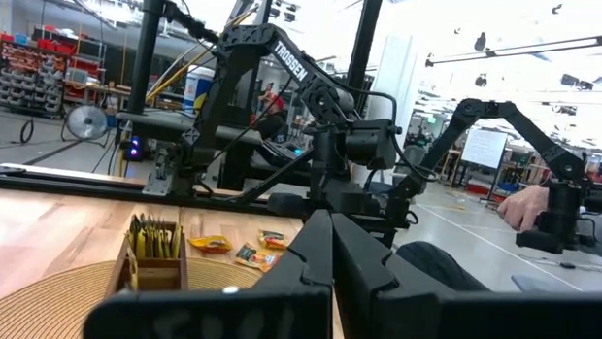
<question>What depth does the camera see point (86, 38) at, in centimeters?</question>
<answer>408.4</answer>
<question>How much deeper does point (500, 84) sit in the image than point (295, 221), in centimeters?</question>
<answer>359.4</answer>
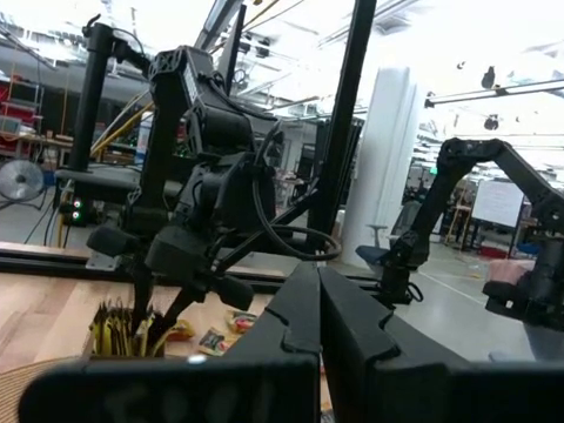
<question>What depth does the camera see point (328, 142) at, in centimeters?</question>
<answer>77.2</answer>
<question>How much deeper does point (35, 67) sit in the image than point (247, 223), in centimeters?</question>
<answer>367.7</answer>
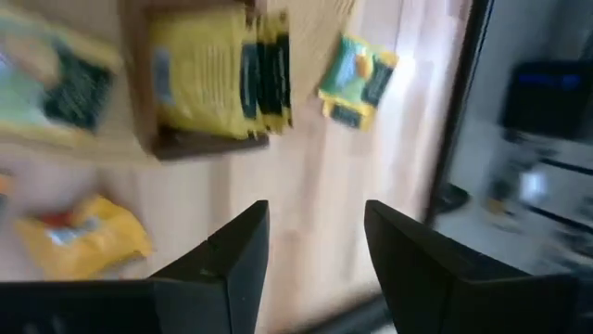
<question>What depth does the camera see point (569, 57) at, in centimeters?</question>
<answer>229.9</answer>
<question>How much deeper does point (334, 144) sit in the image than point (152, 213), in centimeters?</question>
<answer>8.4</answer>
